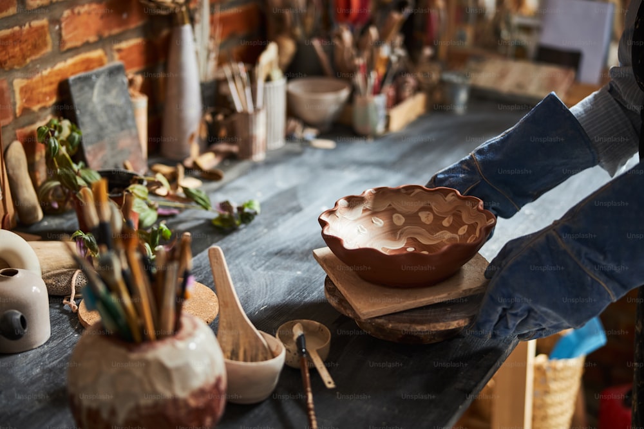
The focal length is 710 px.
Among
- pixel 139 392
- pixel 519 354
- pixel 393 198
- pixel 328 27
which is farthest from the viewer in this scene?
pixel 328 27

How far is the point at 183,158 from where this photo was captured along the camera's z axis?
187 cm

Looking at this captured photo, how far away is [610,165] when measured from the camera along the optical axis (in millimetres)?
1287

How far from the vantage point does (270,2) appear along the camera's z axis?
2109 mm

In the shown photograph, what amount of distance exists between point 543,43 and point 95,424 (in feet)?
6.69

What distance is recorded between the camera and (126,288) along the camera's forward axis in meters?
0.85

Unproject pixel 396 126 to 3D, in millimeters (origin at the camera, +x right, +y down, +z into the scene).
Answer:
(225, -267, 2164)

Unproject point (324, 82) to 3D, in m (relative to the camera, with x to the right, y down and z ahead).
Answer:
(0.01, -0.40, 2.16)

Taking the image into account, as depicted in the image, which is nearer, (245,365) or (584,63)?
(245,365)

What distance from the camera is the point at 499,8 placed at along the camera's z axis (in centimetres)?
247

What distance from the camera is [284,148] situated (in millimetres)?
2008

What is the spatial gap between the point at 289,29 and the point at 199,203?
2.76 feet

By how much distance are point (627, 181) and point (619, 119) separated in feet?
1.09

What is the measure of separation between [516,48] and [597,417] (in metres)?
1.33

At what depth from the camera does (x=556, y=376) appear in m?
1.91

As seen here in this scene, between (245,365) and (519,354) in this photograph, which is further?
(519,354)

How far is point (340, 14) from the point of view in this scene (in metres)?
2.21

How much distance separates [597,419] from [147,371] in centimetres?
215

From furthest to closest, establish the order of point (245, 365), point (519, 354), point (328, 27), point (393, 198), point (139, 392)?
1. point (328, 27)
2. point (519, 354)
3. point (393, 198)
4. point (245, 365)
5. point (139, 392)

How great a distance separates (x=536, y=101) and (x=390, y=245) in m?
1.26

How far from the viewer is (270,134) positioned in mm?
1999

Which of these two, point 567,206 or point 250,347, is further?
point 567,206

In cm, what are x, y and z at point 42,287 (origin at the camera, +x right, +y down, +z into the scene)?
(-43, 11, 109)
